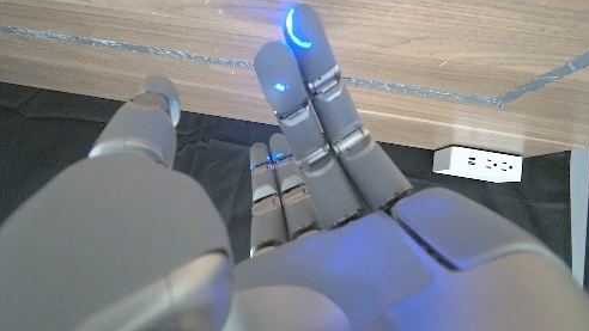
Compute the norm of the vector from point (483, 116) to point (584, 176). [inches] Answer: 12.2 in
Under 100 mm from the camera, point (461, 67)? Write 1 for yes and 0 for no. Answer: 0
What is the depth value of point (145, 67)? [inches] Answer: Point (145, 67) sits about 15.1 in away.
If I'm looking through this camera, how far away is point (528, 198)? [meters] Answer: Approximately 0.516 m.
